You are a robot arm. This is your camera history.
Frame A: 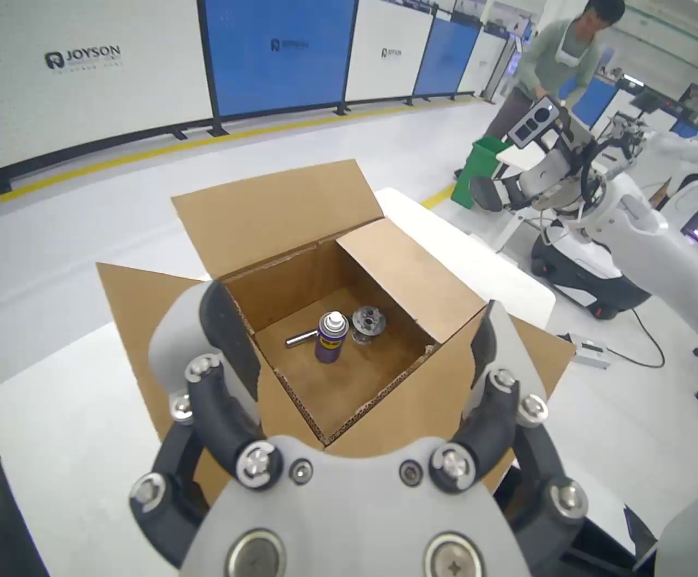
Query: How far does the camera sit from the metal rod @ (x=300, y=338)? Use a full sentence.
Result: The range from the camera to the metal rod @ (x=300, y=338) is 0.46 m.
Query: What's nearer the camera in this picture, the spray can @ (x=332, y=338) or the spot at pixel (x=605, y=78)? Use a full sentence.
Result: Between the spray can @ (x=332, y=338) and the spot at pixel (x=605, y=78), the lens is nearest to the spray can @ (x=332, y=338).
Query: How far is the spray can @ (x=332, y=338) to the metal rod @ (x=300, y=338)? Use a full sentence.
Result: The straight-line distance between the spray can @ (x=332, y=338) and the metal rod @ (x=300, y=338) is 0.11 m.
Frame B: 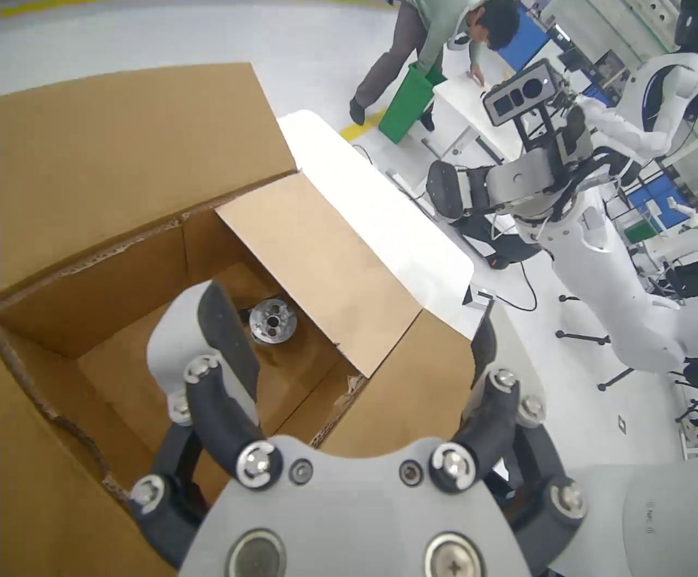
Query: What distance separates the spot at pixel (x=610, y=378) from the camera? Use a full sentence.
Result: The camera is separated from the spot at pixel (x=610, y=378) by 1.97 m.
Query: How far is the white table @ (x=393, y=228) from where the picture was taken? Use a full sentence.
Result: From where the picture was taken, the white table @ (x=393, y=228) is about 0.61 m away.
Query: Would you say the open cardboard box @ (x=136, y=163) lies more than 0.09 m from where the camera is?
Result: Yes
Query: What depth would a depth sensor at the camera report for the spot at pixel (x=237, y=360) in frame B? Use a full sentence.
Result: The depth at the spot at pixel (x=237, y=360) in frame B is 0.09 m.
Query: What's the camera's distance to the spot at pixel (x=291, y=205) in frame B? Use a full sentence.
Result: The spot at pixel (x=291, y=205) in frame B is at a depth of 0.30 m.
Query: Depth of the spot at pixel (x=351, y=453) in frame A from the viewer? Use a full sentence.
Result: The spot at pixel (x=351, y=453) in frame A appears at a camera distance of 0.23 m.
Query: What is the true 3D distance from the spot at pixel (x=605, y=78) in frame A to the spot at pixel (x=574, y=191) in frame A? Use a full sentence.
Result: In the real scene, the spot at pixel (x=605, y=78) in frame A and the spot at pixel (x=574, y=191) in frame A are separated by 6.70 m, point to point.
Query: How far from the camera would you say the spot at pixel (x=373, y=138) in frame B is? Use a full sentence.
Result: The photo places the spot at pixel (x=373, y=138) in frame B at a depth of 1.89 m.
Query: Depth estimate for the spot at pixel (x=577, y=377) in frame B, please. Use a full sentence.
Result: Looking through the camera, the spot at pixel (x=577, y=377) in frame B is about 1.80 m away.
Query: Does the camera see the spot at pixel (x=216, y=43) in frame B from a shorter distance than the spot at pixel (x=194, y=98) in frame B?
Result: No
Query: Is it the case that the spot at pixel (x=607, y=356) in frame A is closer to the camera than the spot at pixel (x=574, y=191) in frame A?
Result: No
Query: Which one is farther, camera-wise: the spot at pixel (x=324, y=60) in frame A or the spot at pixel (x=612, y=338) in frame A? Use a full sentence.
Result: Of the spot at pixel (x=324, y=60) in frame A and the spot at pixel (x=612, y=338) in frame A, the one sitting further away is the spot at pixel (x=324, y=60) in frame A.
